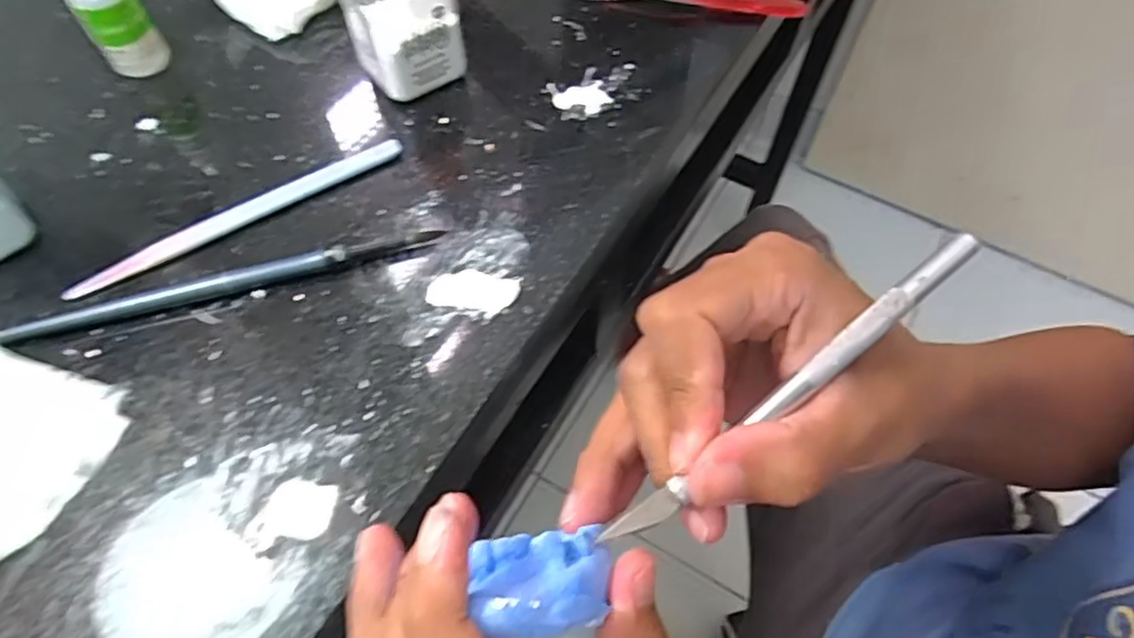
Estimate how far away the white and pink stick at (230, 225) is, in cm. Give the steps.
Edge pixels: (60, 298), (401, 144)
Real span across the view ≈ 15.6 cm
Span in pixels = √((401 − 60)² + (298 − 144)²) = 374 px
Focal length ≈ 660 px
Distance = focal length × real span ÷ span in pixels = 660 × 15.6 ÷ 374 = 27.5 cm
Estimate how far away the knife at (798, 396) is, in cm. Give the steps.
Edge pixels: (617, 538), (976, 237)
Real span across the view ≈ 13.2 cm
Span in pixels = √((976 − 617)² + (538 − 237)²) = 468 px
Distance = focal length × real span ÷ span in pixels = 660 × 13.2 ÷ 468 = 18.6 cm
